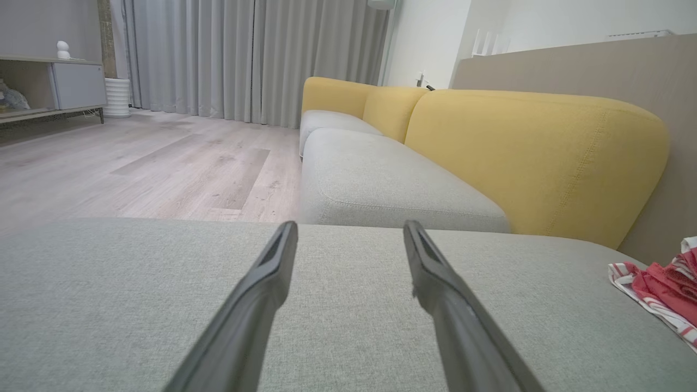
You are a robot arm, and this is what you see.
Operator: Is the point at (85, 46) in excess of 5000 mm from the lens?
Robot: no
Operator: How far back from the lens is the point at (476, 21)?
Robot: 1607 mm
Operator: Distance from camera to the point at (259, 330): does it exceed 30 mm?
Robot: yes
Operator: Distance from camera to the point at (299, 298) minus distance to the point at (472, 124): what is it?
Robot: -761 mm
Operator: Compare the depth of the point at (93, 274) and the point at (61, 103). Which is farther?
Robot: the point at (61, 103)
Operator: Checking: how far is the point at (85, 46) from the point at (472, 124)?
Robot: 3301 mm
